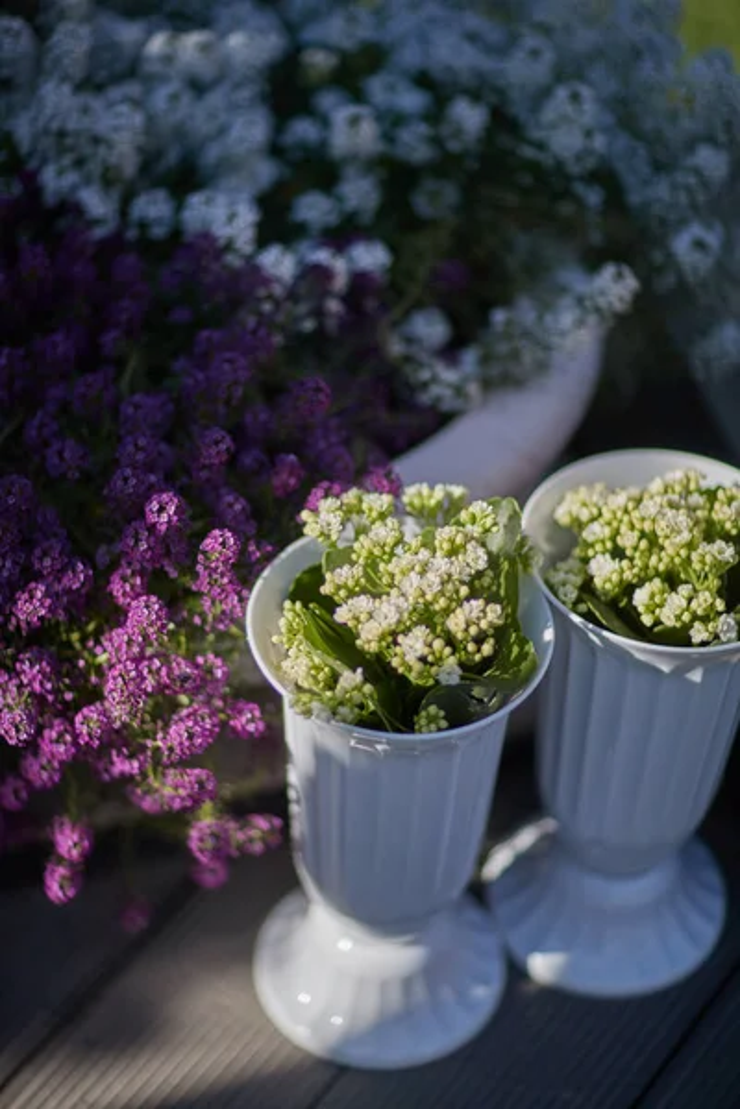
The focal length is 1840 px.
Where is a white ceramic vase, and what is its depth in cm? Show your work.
Location: (382, 873)
Edges: (311, 540), (385, 1065)
Size in pixels = sqrt((385 - 311)^2 + (1065 - 540)^2) = 530 px
Actual size: about 21.4 cm
Depth = focal length * actual size / size in pixels = 1840 * 21.4 / 530 = 74.3 cm
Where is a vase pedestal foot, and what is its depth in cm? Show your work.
Location: (378, 984)
Edges: (254, 978), (502, 989)
Size in pixels = sqrt((502 - 254)^2 + (989 - 978)^2) = 248 px
Actual size: about 10.7 cm
Depth = focal length * actual size / size in pixels = 1840 * 10.7 / 248 = 79.4 cm
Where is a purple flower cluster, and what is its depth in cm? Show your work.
Location: (228, 843)
Edges: (193, 862), (280, 821)
Size in pixels = sqrt((280 - 193)^2 + (862 - 821)^2) = 96 px
Actual size: about 3.8 cm
Depth = focal length * actual size / size in pixels = 1840 * 3.8 / 96 = 72.8 cm
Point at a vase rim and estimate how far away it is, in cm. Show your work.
Location: (400, 736)
Edges: (248, 633), (526, 695)
Size in pixels = sqrt((526 - 248)^2 + (695 - 633)^2) = 285 px
Actual size: about 10.4 cm
Depth = focal length * actual size / size in pixels = 1840 * 10.4 / 285 = 67.1 cm
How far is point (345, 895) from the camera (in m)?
0.74
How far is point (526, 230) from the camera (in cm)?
90.9
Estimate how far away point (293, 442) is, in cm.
74.8
